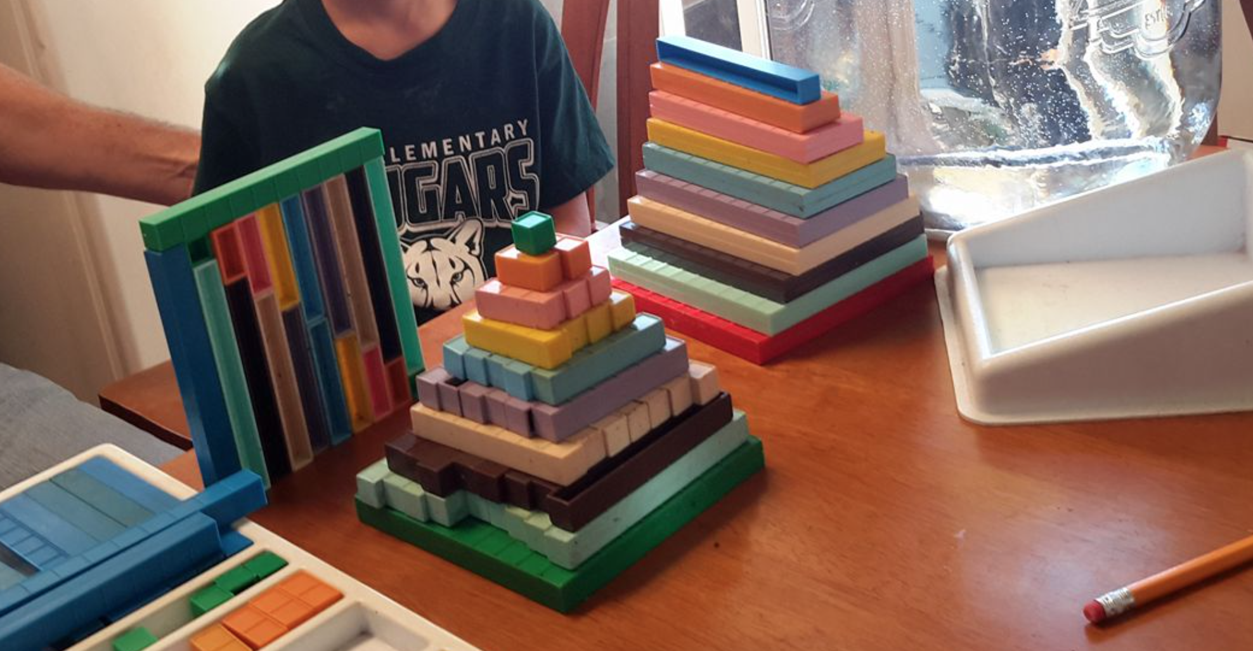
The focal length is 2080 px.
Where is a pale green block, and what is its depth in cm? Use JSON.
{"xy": [754, 304], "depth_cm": 83.5}
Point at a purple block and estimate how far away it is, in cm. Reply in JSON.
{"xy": [766, 215], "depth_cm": 83.3}
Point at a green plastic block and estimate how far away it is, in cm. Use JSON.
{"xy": [541, 568], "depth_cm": 70.6}
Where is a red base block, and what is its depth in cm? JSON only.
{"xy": [784, 339], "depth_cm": 83.1}
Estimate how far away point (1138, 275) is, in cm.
82.8
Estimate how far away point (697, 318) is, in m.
0.848
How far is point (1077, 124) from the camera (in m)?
0.897
